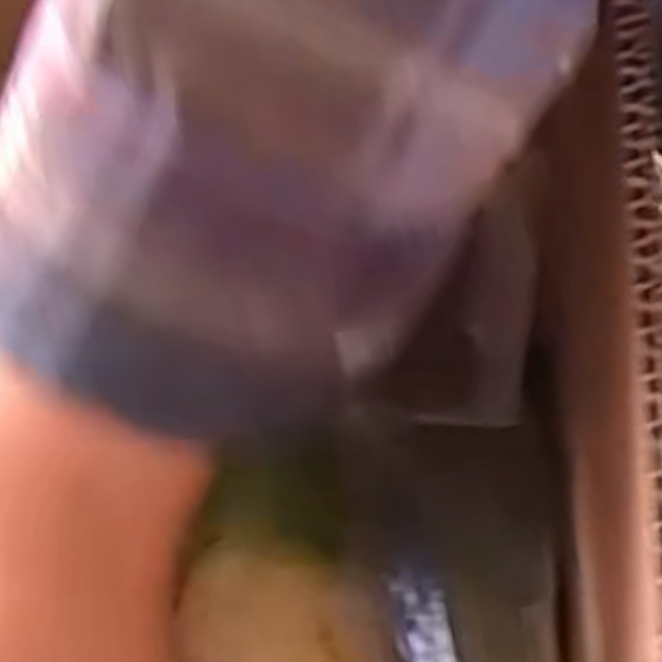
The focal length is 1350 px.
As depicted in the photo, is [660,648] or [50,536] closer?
[660,648]

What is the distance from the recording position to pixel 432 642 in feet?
0.958

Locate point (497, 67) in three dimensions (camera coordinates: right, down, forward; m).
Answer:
(0.024, -0.038, 0.191)

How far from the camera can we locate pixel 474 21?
0.187 metres

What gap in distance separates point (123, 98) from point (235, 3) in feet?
0.068

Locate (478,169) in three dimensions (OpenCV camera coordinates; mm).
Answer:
(22, -24, 201)

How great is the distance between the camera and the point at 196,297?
0.200 meters

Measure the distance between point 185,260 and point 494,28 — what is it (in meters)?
0.056

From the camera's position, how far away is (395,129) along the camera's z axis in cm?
19.5

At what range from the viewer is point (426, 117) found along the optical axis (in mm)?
195

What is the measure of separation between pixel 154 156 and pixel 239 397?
4.0 cm

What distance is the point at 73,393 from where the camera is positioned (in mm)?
201

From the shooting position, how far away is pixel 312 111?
7.57 inches

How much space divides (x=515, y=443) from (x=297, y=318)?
157 millimetres

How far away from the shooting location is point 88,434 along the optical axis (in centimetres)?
20.4

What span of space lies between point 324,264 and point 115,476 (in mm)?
44

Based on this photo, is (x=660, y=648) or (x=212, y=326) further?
(x=212, y=326)

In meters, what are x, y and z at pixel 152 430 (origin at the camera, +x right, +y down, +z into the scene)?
(-0.026, 0.014, 0.203)

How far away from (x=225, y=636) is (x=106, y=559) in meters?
0.129

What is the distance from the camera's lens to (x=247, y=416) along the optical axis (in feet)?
0.687
